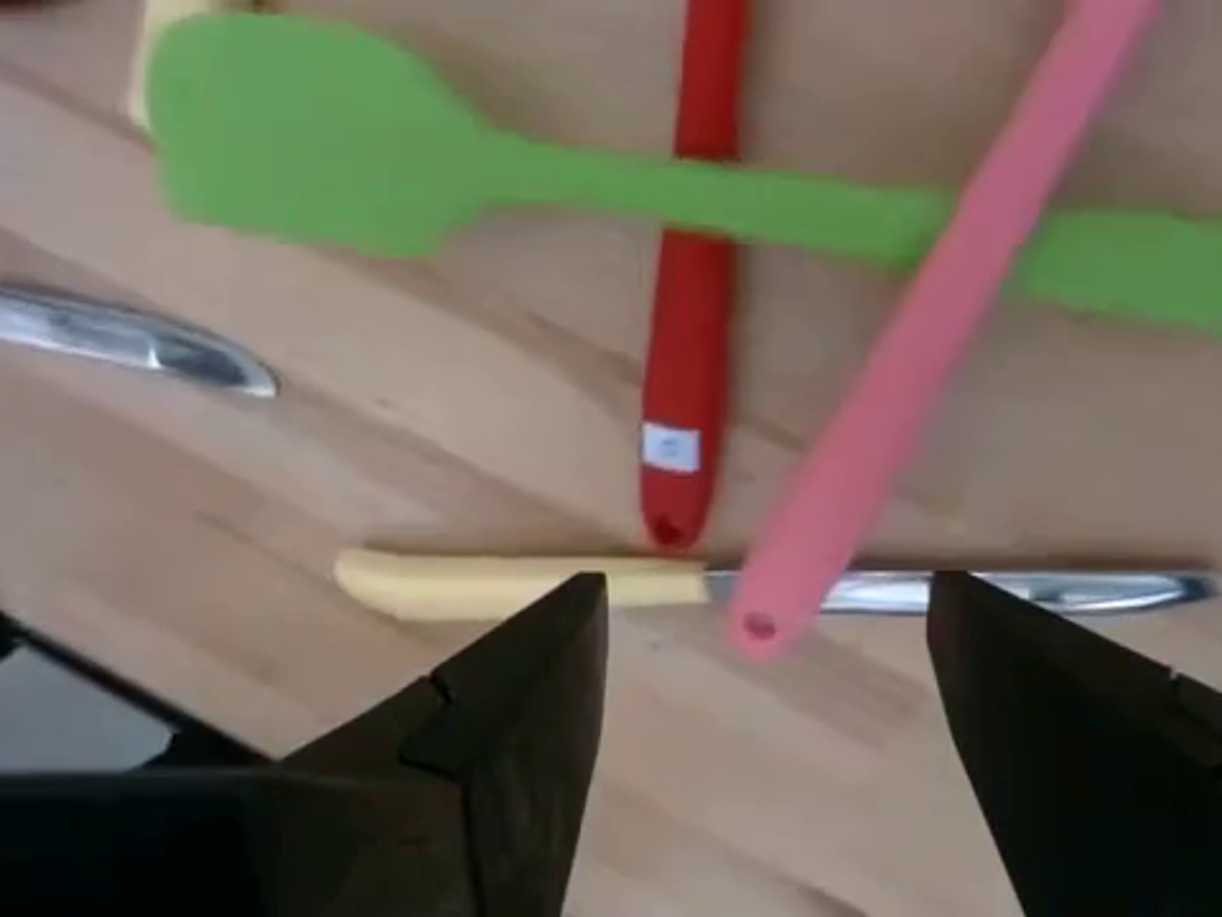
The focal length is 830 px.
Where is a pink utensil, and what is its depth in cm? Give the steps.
Pixel: (963, 255)
Endpoints: (905, 300), (971, 338)
Size in the image = sqrt((971 - 905)**2 + (338 - 300)**2) = 76 px
True size ~ 1.3 cm
Depth = focal length * true size / size in the image = 830 * 1.3 / 76 = 14.2 cm
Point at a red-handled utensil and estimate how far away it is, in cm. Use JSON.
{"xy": [696, 255], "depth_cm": 15.8}
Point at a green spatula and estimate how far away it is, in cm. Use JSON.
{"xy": [378, 166], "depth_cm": 15.4}
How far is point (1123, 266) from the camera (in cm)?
13.9
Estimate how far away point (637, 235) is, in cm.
16.9
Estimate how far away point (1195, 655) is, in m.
0.18
